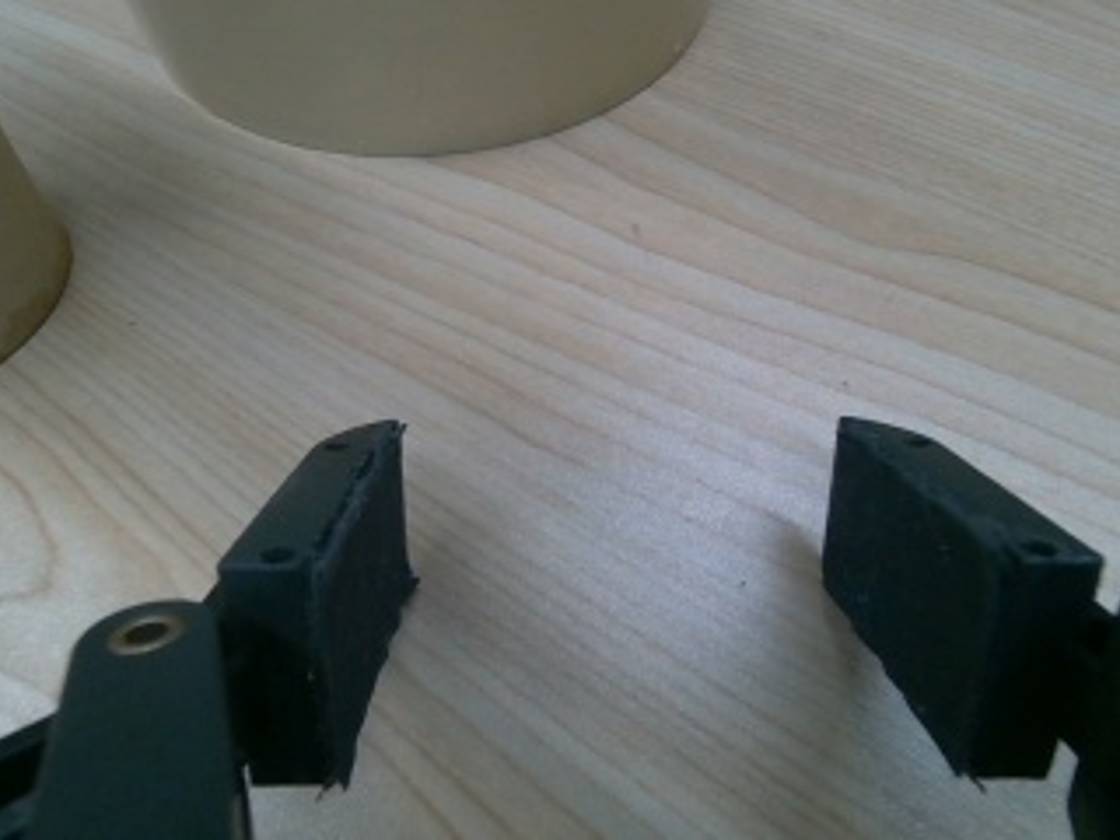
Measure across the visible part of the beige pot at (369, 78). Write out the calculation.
Actual size ≈ 9.8 cm
Edges: (176, 77), (652, 77)
Size in pixels = 652 - 176 = 476 px
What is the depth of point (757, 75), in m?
0.164
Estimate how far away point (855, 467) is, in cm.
8.3
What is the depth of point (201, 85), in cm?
15.3
